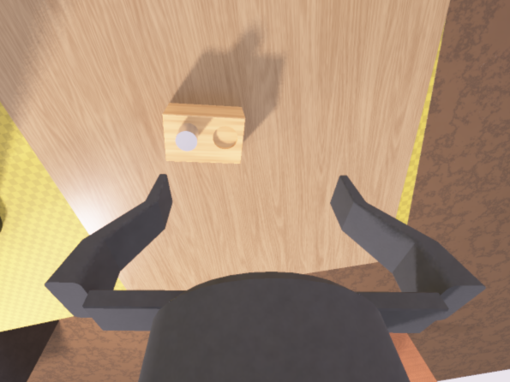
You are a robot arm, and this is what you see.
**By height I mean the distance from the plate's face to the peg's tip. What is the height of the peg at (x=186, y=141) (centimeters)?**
roughly 2.0 centimeters

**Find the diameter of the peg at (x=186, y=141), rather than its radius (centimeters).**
roughly 1.9 centimeters

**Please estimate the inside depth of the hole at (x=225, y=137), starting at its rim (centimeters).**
roughly 0.4 centimeters

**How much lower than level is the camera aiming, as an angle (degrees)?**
roughly 54 deg

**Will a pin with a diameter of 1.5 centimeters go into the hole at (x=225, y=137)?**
yes

